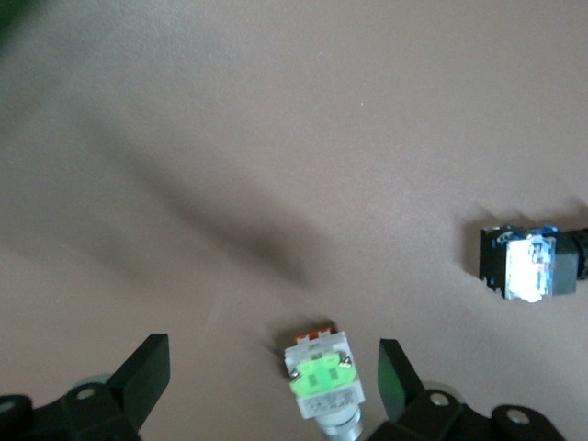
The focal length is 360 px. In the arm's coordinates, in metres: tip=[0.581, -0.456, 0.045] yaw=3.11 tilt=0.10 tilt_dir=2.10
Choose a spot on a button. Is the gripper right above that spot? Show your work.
Button: pixel (322, 378)
Going straight down, the gripper lands at: (275, 312)
Offset right in the image ~ 0.025 m
Offset up in the image ~ -0.028 m
Image right, in the arm's axes = (cos(yaw), sin(yaw)) = (cos(3.11), sin(3.11)) = (-1.000, 0.032)
Image up, in the arm's axes = (-sin(yaw), cos(yaw)) = (-0.032, -1.000)
Move = offset right * image right + offset up * image up = 0.025 * (-1.000, 0.032) + (-0.028) * (-0.032, -1.000) = (-0.024, 0.029) m
Goal = tip + move = (0.581, -0.456) + (-0.024, 0.029) = (0.557, -0.427) m
Distance to move = sqrt((-0.024)**2 + 0.029**2) = 0.038 m
Lined up (within 0.02 m)? 0.038 >= 0.02, so no
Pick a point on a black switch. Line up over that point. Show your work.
Black switch: pixel (530, 263)
Going straight down, the gripper lands at: (275, 312)
Offset right in the image ~ 0.134 m
Offset up in the image ~ 0.035 m
Image right, in the arm's axes = (cos(yaw), sin(yaw)) = (cos(3.11), sin(3.11)) = (-1.000, 0.032)
Image up, in the arm's axes = (-sin(yaw), cos(yaw)) = (-0.032, -1.000)
Move = offset right * image right + offset up * image up = 0.134 * (-1.000, 0.032) + 0.035 * (-0.032, -1.000) = (-0.135, -0.031) m
Goal = tip + move = (0.581, -0.456) + (-0.135, -0.031) = (0.446, -0.487) m
Distance to move = sqrt((-0.135)**2 + (-0.031)**2) = 0.139 m
Already lined up (within 0.02 m)? 0.139 >= 0.02, so no
